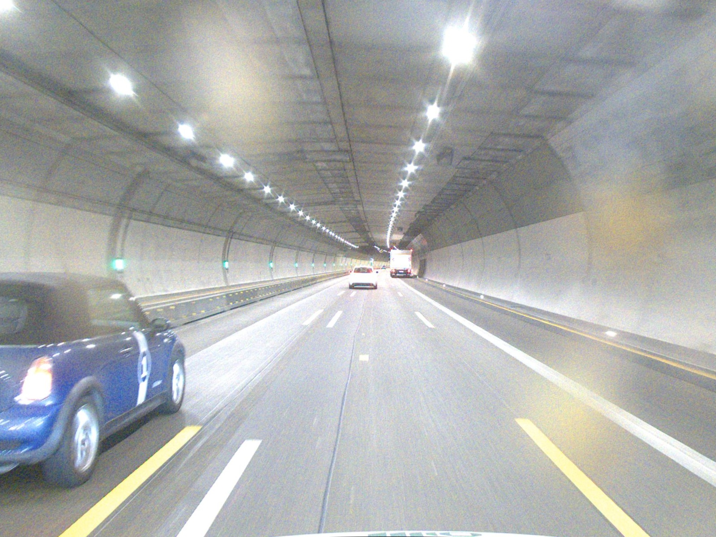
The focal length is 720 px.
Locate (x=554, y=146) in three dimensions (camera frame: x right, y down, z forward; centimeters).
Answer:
(552, -327, 2009)

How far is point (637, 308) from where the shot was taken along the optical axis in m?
16.2

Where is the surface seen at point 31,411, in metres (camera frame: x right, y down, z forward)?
(-1.77, 0.74, 4.00)

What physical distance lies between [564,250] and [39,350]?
67.4 feet

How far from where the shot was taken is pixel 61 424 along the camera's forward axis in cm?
477

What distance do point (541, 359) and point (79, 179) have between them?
1605 cm

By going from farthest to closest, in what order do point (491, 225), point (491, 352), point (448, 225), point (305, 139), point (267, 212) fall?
point (448, 225), point (267, 212), point (491, 225), point (305, 139), point (491, 352)

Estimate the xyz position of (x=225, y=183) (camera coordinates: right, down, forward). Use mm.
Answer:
(-5941, -3633, 32670)

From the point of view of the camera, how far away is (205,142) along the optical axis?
22438 mm

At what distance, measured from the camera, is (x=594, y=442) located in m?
6.29

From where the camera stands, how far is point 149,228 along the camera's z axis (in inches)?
1211

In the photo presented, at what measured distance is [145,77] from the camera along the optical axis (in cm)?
1478

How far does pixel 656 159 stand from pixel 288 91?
8.13m

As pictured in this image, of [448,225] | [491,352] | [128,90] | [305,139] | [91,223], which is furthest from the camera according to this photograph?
[448,225]

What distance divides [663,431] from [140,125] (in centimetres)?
1595

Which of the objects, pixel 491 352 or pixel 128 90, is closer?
pixel 491 352

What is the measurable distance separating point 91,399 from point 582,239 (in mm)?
18096

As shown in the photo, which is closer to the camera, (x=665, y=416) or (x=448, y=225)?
(x=665, y=416)

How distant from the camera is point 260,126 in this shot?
67.3 ft

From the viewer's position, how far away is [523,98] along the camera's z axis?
16157 mm

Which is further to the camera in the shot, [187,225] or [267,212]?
[267,212]

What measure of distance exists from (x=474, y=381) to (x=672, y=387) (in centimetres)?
255

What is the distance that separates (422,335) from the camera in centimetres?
1579
